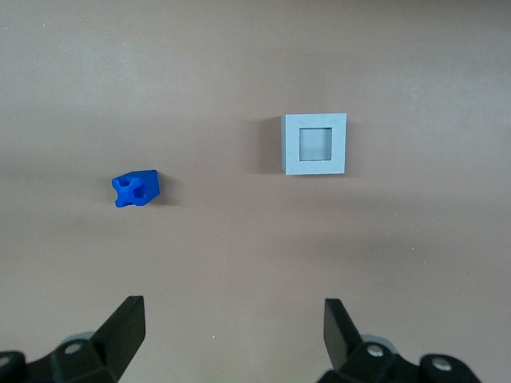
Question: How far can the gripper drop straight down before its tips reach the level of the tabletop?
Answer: The fingertips are 39.8 cm off the tabletop.

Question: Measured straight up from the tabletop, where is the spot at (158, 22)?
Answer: The spot at (158, 22) is 0.0 cm above the tabletop.

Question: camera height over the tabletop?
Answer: The camera is 53.8 cm above the tabletop.

